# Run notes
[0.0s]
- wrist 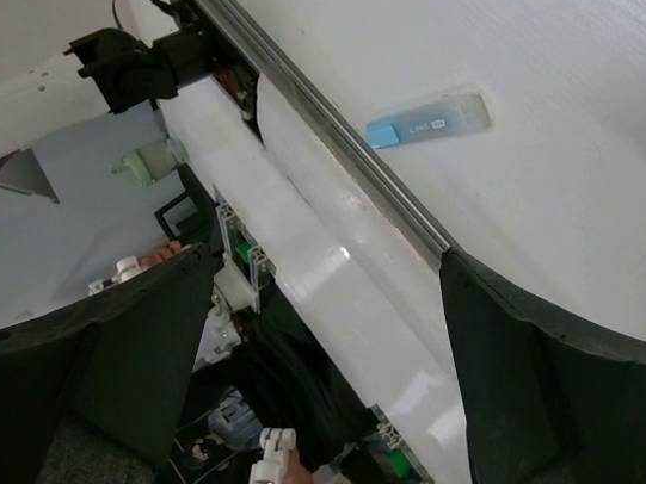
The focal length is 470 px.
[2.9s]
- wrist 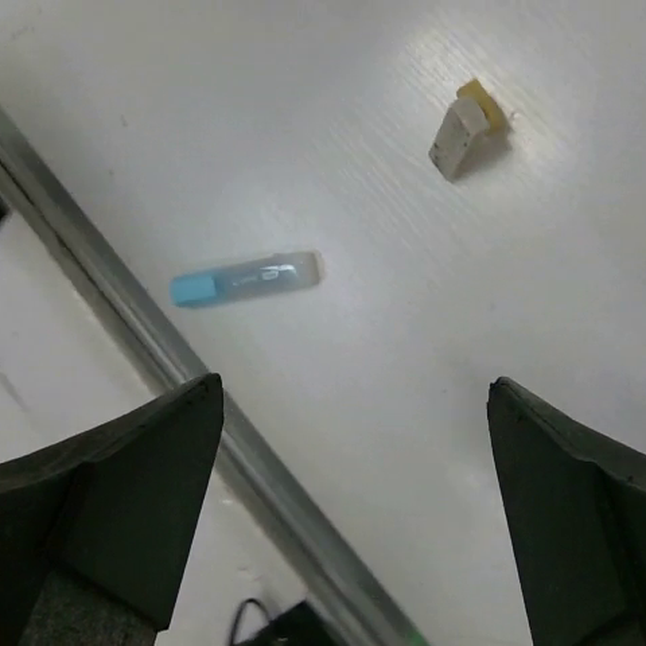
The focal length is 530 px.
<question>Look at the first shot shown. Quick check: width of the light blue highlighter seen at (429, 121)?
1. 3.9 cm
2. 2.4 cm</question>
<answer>2. 2.4 cm</answer>
